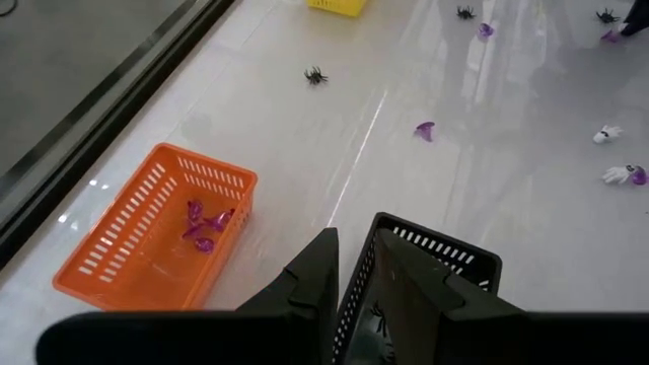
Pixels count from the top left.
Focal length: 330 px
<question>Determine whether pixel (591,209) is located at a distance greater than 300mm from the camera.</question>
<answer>Yes</answer>
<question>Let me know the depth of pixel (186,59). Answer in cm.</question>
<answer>Around 47cm</answer>
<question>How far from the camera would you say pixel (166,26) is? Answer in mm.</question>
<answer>Around 1872mm</answer>
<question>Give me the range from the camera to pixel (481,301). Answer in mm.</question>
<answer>Around 62mm</answer>
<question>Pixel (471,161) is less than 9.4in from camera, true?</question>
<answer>No</answer>
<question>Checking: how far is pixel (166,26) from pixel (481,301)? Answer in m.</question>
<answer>Around 2.25m</answer>
